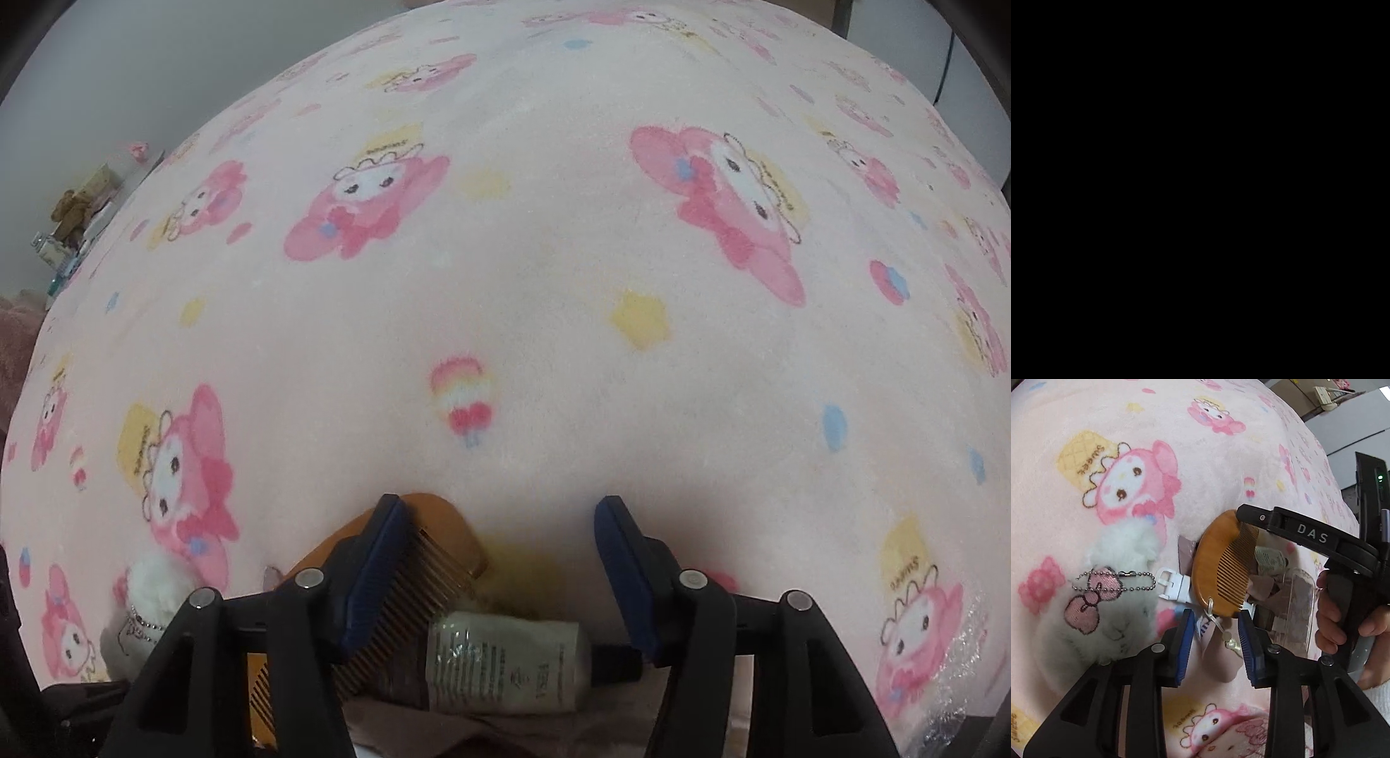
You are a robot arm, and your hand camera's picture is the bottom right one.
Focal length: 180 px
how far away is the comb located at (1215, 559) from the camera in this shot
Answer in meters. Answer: ~0.133 m
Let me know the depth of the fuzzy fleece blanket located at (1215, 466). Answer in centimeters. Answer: ~15.3 cm
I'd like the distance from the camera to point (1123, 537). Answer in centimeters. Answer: ~9.8 cm
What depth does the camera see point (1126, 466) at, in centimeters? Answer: ~10.1 cm
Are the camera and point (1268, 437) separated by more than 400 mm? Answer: no
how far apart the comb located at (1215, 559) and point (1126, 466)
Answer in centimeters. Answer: ~9.4 cm
